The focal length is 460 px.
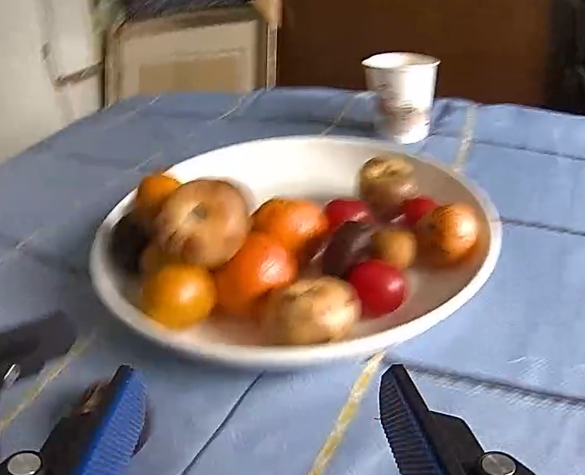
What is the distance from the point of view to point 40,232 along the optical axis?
0.374 m

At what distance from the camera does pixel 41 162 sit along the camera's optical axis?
0.514m

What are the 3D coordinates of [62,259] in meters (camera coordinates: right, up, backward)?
(-0.182, -0.016, -0.335)

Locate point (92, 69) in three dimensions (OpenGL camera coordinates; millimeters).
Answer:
(-727, 629, -1526)

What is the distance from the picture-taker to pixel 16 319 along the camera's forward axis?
0.907 feet

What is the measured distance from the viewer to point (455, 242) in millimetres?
255

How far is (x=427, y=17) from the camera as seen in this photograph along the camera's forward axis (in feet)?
3.696

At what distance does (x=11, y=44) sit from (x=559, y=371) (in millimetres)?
1603

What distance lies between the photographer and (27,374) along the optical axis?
0.135 meters

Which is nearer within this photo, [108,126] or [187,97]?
[108,126]

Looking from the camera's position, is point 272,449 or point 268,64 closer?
point 272,449

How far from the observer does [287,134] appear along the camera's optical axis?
52.4 cm

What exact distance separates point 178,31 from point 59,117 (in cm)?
51.6

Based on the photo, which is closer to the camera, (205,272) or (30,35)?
(205,272)

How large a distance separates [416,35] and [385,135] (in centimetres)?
84.3

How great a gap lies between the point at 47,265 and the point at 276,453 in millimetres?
244

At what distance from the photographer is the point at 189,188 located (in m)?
0.228

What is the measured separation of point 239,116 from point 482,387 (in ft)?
1.555

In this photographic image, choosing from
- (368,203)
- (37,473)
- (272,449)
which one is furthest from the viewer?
(368,203)

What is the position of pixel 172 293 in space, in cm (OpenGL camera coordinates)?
(-5.8, -2.7, -21.8)

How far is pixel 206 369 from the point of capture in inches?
9.09

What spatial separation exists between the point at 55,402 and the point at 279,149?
0.887 feet

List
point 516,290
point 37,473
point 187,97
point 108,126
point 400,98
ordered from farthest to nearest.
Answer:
point 187,97 > point 108,126 > point 400,98 > point 516,290 > point 37,473
